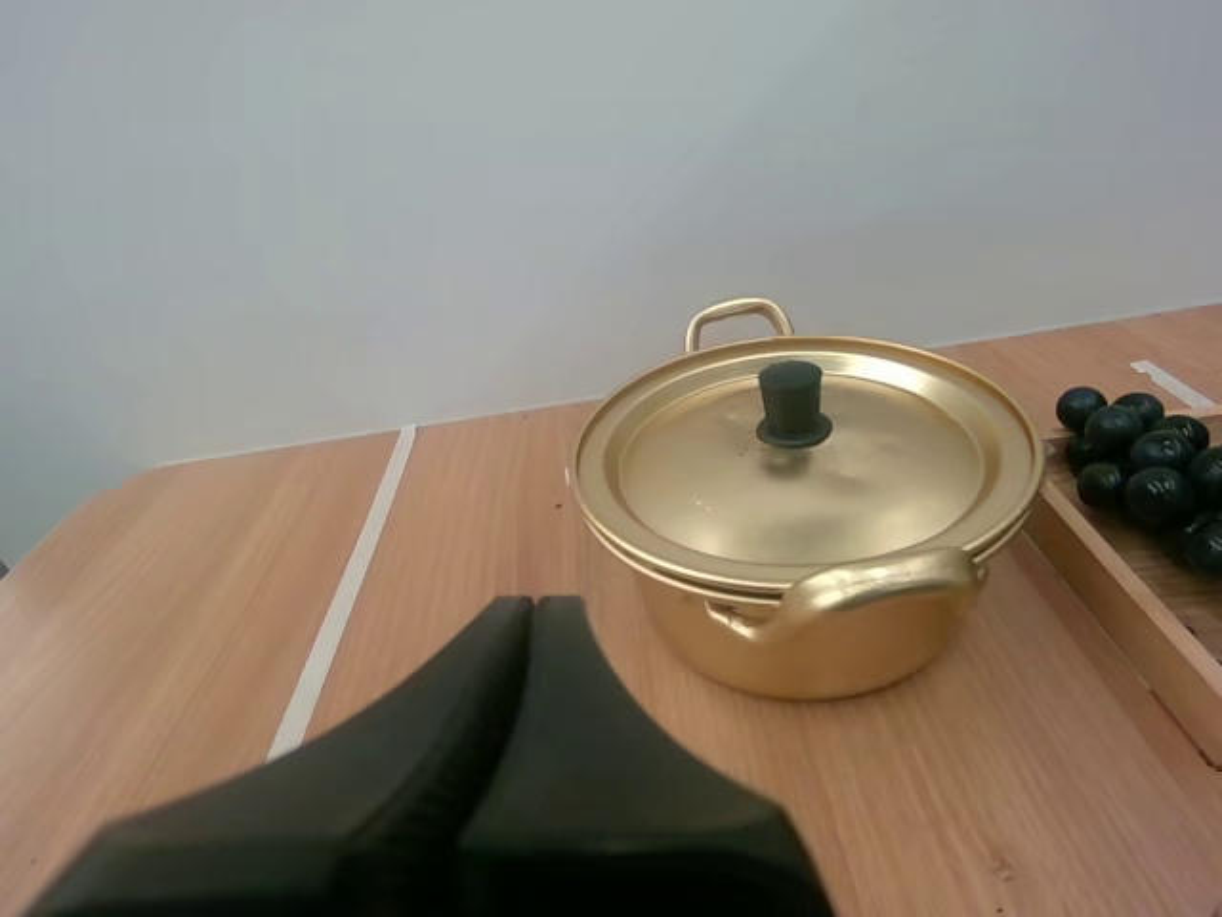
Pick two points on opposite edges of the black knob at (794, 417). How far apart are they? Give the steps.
Real size: about 3.2 cm
Opposite edges: (794, 362), (794, 447)
Size in the image = 447 - 362 = 85 px
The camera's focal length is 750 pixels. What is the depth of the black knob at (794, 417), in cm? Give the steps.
Distance from the camera = focal length * real size / size in the image = 750 * 3.2 / 85 = 28.2 cm
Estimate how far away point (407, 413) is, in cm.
50.1
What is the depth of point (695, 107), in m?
0.406
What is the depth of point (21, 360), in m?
0.469
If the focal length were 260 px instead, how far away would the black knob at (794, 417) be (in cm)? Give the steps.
Distance from the camera = focal length * real size / size in the image = 260 * 3.2 / 85 = 9.8 cm
